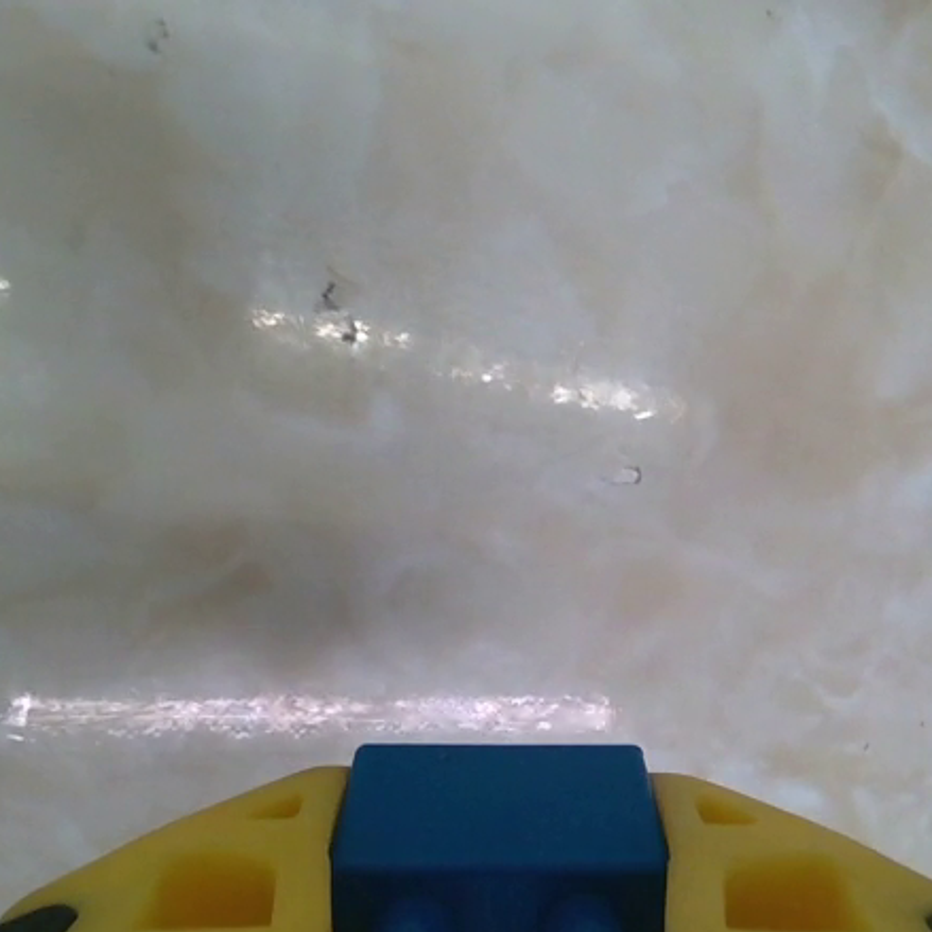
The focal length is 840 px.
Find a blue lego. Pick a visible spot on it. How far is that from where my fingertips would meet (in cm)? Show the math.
Where the fingertips would meet: pixel (496, 821), depth ≈ 9.4 cm
Blue lego: pixel (499, 871), depth ≈ 6.8 cm
Ahead = object depth - fingertip depth = 6.8 - 9.4 = -2.6 cm
Right of the fingertips ≈ 0.0 cm
Down from the fingertips ≈ -0.5 cm
Total distance = √(ahead² + right² + down²) = √((-2.6)² + 0.0² + (-0.5)²) = 2.6 cm
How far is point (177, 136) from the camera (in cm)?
10.5
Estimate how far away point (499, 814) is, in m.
0.072
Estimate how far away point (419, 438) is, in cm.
12.7
